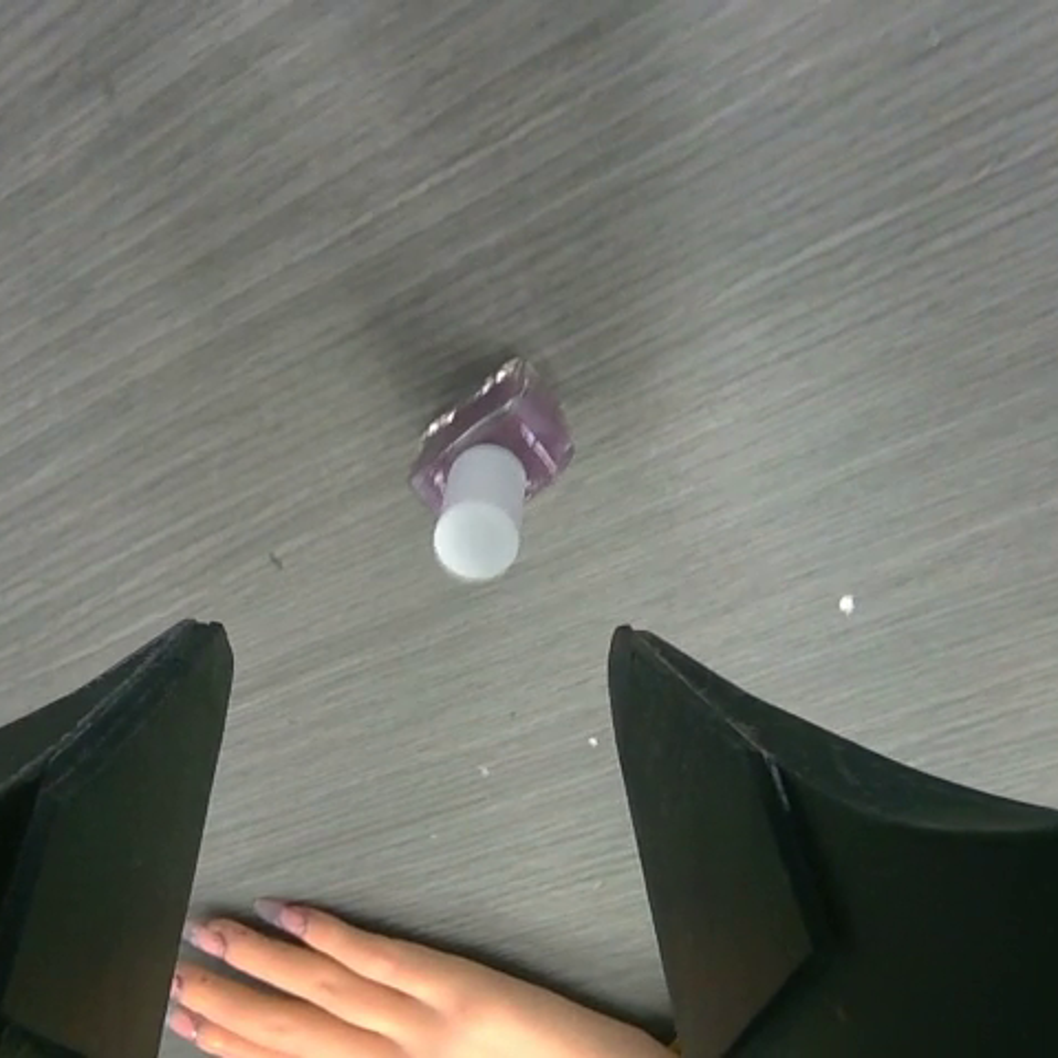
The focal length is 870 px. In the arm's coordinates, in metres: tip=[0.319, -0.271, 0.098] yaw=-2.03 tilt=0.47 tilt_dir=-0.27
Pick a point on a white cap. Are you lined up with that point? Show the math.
White cap: at (481, 523)
Going straight down, the gripper lands at: (449, 478)
Gap right in the picture ≈ 0.010 m
Gap up in the picture ≈ 0.016 m (measured parallel to the ground, though from here the point appears below the landing spot)
Picture right, in the arm's axes = (cos(yaw), sin(yaw)) = (cos(-2.03), sin(-2.03)) = (-0.443, -0.896)
Picture up, in the arm's axes = (-sin(yaw), cos(yaw)) = (0.896, -0.443)
Move = gap right × picture right + gap up × picture up = 0.010 × (-0.443, -0.896) + 0.016 × (0.896, -0.443) = (0.010, -0.016) m
New position = tip + move = (0.319, -0.271) + (0.010, -0.016) = (0.329, -0.287) m
Length of the move = √(0.010² + (-0.016)²) = 0.019 m
Lined up (within 0.02 m)? 0.019 < 0.02, so yes
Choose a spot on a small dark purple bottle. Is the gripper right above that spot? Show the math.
Small dark purple bottle: at (494, 450)
Going straight down, the gripper lands at: (449, 478)
Gap right in the picture ≈ 0.012 m
Gap up in the picture ≈ 0.021 m
Picture right, in the arm's axes = (cos(yaw), sin(yaw)) = (cos(-2.03), sin(-2.03)) = (-0.443, -0.896)
Picture up, in the arm's axes = (-sin(yaw), cos(yaw)) = (0.896, -0.443)
Move = gap right × picture right + gap up × picture up = 0.012 × (-0.443, -0.896) + 0.021 × (0.896, -0.443) = (0.014, -0.020) m
New position = tip + move = (0.319, -0.271) + (0.014, -0.020) = (0.333, -0.291) m
Length of the move = √(0.014² + (-0.020)²) = 0.024 m
Lined up (within 0.02 m)? 0.024 ≥ 0.02, so no
